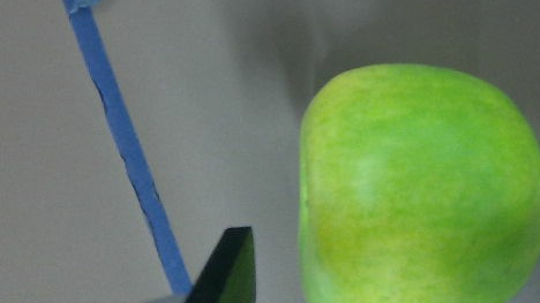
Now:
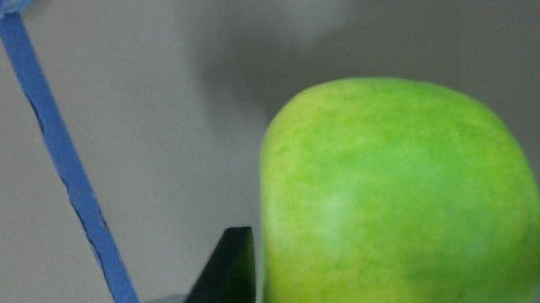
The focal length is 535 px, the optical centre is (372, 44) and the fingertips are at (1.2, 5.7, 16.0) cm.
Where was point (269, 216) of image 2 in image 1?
[312, 174]
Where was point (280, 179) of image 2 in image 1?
[322, 143]
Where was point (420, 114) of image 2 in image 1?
[441, 92]
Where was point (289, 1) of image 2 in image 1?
out of view
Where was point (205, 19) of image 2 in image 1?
[252, 13]
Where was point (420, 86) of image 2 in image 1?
[442, 71]
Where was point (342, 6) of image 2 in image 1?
[372, 2]
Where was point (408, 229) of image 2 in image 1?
[430, 186]
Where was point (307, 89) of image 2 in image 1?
[344, 72]
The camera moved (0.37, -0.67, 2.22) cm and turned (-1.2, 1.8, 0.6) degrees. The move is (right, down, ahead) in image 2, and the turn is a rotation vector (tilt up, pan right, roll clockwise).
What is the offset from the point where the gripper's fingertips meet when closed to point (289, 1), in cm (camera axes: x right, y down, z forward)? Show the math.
In image 1: out of view, so can't triangulate
Depth ≈ 17.4 cm
Right of the camera = (x − centre x) × depth / focal length = (289 − 372) × 17.4 / 535 = -2.7 cm
Down from the camera = (y − centre y) × depth / focal length = (1 − 44) × 17.4 / 535 = -1.4 cm
Offset = (right, down, depth) − fingertips = (-2.7, -1.4, 17.4) − (1.2, 5.7, 16.0) = (-3.9, -7.1, 1.4) cm
Between the fingers? no
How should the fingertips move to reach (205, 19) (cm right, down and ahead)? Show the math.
In image 1: (252, 13)
Lens distortion: small
Corrected for the turn = (252, 13) rotated by (1.2, -1.8, -0.6) degrees = (234, 3)
Disparity in x = 234 − 205 = 29 px
Pixels from centre = 234 − 372 = -138 px
Depth = (focal length × move right − pixels from centre × move ahead) / disparity = (535 × 0.37 − (-138) × 2.22) / 29 = (197.95 − (-306.36)) / 29 = 504.31 / 29 = 17.4 cm
Right of the camera = (x − centre x) × depth / focal length = (205 − 372) × 17.4 / 535 = -5.4 cm
Down from the camera = (y − centre y) × depth / focal length = (19 − 44) × 17.4 / 535 = -0.8 cm
Offset = (right, down, depth) − fingertips = (-5.4, -0.8, 17.4) − (1.2, 5.7, 16.0) = (-6.6, -6.5, 1.4) cm
Between the fingers? no
